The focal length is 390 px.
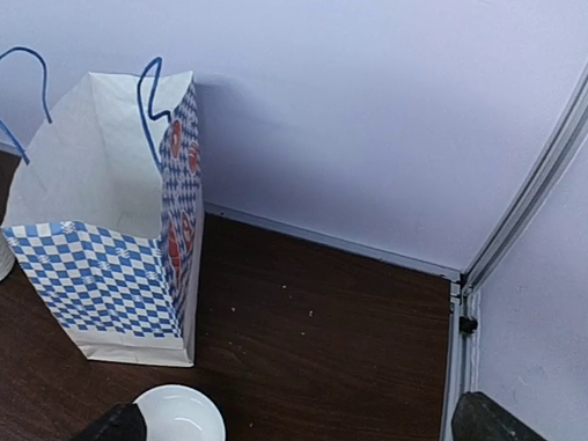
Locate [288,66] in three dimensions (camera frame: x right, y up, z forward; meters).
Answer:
(-0.007, 0.200, 0.486)

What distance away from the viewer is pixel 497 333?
1.710 ft

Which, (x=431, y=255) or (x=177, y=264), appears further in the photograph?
(x=431, y=255)

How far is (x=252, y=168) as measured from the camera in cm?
62.3

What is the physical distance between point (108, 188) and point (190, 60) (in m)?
0.219

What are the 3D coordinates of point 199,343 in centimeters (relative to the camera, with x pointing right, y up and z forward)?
(-13.0, -17.0, 51.6)

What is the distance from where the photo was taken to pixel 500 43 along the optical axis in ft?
1.259

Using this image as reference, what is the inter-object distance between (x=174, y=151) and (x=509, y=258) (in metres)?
0.510

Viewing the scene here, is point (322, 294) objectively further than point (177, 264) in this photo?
Yes

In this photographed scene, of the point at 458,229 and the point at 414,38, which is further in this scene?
the point at 458,229

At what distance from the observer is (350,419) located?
465mm

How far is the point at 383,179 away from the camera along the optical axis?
1.876 feet

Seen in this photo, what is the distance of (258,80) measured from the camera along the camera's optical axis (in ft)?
1.676

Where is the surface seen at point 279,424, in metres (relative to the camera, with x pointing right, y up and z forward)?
(-0.018, -0.258, 0.453)

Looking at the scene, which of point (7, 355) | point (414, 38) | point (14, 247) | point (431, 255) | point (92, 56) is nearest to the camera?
point (14, 247)

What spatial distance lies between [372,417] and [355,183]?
339mm

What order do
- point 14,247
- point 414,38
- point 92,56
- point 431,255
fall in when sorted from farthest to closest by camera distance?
point 431,255 → point 92,56 → point 414,38 → point 14,247

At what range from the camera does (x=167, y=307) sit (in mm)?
364

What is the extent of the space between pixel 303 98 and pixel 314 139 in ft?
0.215

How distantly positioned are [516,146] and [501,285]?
0.224 meters

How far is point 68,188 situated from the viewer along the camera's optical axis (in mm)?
417

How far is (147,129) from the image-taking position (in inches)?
19.37

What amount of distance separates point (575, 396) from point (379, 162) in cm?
40.0
